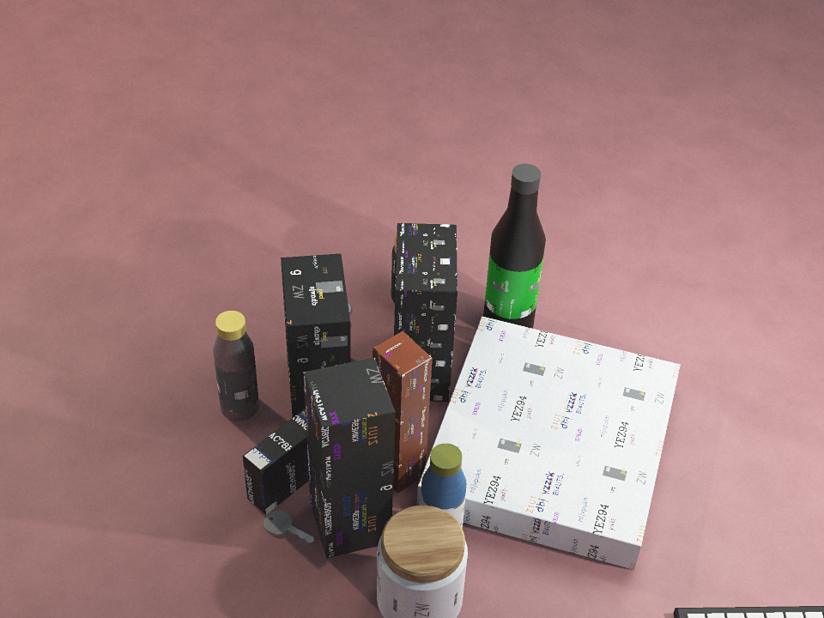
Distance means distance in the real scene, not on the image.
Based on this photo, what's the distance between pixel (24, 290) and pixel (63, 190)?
0.6 ft

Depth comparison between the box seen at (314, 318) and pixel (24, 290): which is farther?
Pixel (24, 290)

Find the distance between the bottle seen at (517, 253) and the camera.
4.5 ft

